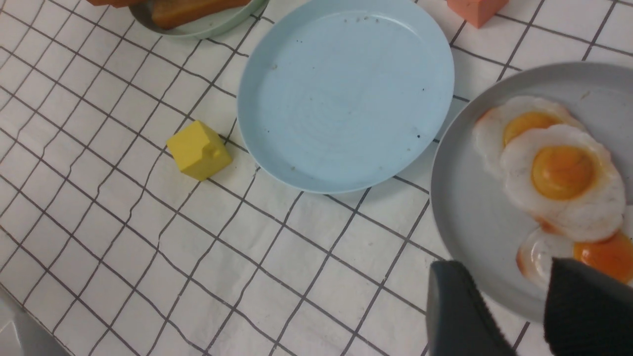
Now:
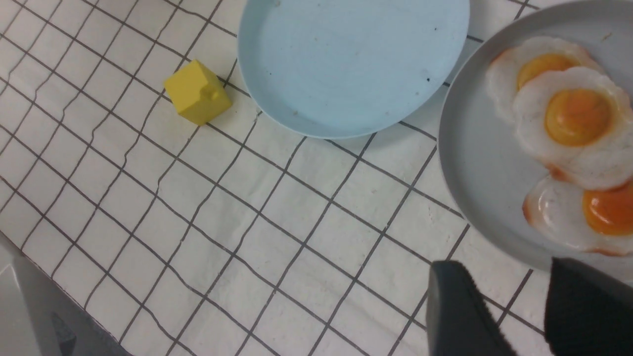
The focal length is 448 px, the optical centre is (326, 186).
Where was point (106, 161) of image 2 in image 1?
[110, 216]
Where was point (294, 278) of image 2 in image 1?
[294, 332]
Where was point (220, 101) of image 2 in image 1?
[221, 158]
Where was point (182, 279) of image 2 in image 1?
[183, 334]
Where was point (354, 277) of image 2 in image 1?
[354, 330]
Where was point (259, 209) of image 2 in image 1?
[259, 263]
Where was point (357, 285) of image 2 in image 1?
[357, 339]
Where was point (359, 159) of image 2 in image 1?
[355, 212]
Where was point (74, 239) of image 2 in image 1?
[77, 294]
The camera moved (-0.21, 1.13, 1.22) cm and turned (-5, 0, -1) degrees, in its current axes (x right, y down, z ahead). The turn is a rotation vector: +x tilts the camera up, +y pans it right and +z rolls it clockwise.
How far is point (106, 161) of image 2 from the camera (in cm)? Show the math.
In image 1: (110, 216)
Lens distortion: small
Corrected for the turn = (110, 216) rotated by (5, 0, 1) degrees = (110, 173)
Parallax in y = 173 - 161 = 12 px
Pixels from centre = 173 - 186 = -13 px
Depth = (focal length * move down - pixels from centre * move ahead) / parallax = (448 * 1.13 - (-13) * 1.22) / 12 = (506.24 - (-15.86)) / 12 = 522.1 / 12 = 43.5 cm
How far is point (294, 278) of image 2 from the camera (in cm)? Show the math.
In image 1: (294, 332)
Lens distortion: small
Corrected for the turn = (294, 332) rotated by (5, 0, 1) degrees = (293, 289)
Parallax in y = 289 - 278 = 11 px
Pixels from centre = 289 - 186 = 103 px
Depth = (focal length * move down - pixels from centre * move ahead) / parallax = (448 * 1.13 - 103 * 1.22) / 11 = (506.24 - 125.66) / 11 = 380.58 / 11 = 34.6 cm
